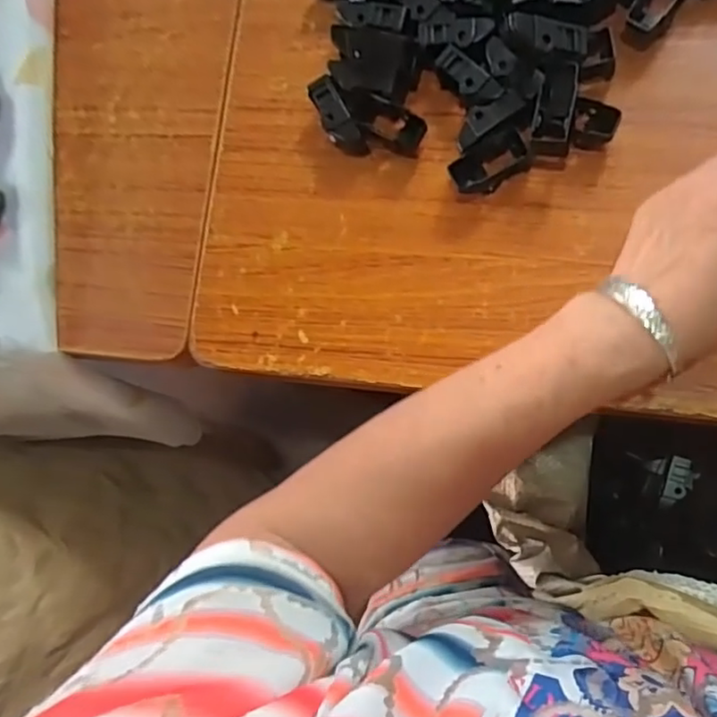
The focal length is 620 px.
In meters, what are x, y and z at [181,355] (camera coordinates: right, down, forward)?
(-0.111, 0.004, 0.468)

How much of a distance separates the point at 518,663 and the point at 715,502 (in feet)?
1.050

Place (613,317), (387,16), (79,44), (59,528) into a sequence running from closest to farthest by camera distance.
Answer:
(613,317), (387,16), (79,44), (59,528)

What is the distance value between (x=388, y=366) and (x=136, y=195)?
0.222 meters

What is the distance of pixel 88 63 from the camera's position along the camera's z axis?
0.550 m

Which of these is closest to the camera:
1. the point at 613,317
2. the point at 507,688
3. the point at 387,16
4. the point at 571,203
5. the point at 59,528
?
the point at 507,688

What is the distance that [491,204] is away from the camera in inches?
16.14

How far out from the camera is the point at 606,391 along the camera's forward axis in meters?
0.286

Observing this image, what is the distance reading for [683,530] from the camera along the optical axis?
46.4cm

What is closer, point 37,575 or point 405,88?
point 405,88

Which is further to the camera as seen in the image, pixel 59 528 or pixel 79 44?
pixel 59 528

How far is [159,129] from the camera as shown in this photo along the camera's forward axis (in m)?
0.514

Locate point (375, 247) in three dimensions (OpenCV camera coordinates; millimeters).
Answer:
(19, -69, 433)

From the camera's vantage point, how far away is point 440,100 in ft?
1.436

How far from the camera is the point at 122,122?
0.529 meters

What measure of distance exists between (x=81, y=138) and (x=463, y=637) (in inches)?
17.82

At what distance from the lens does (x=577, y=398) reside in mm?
288

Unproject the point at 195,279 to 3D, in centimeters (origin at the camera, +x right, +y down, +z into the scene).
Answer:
(-10.1, -4.7, 47.6)

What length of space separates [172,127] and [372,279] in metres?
0.189

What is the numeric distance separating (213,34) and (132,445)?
1.546 ft

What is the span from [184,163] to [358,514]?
0.305 meters

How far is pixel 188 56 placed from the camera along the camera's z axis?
0.512m
